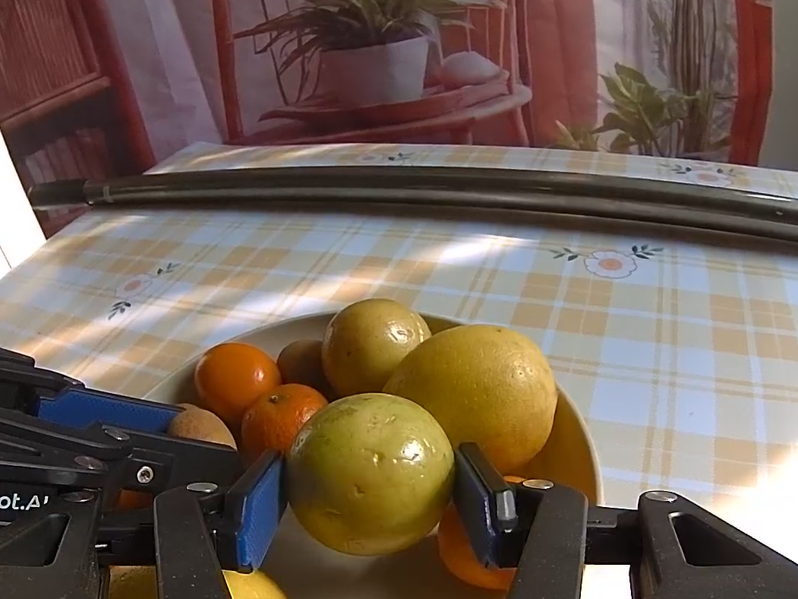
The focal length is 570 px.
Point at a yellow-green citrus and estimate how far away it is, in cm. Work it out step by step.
Position in the image: (370, 466)
Opposite edges: (288, 474), (452, 474)
Apparent span = 452 - 288 = 164 px
Physical span ≈ 3.8 cm
Distance from the camera = focal length * physical span / apparent span = 570 * 3.8 / 164 = 13.2 cm
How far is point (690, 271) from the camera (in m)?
0.288
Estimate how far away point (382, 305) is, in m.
0.232
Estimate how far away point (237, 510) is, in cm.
10.0
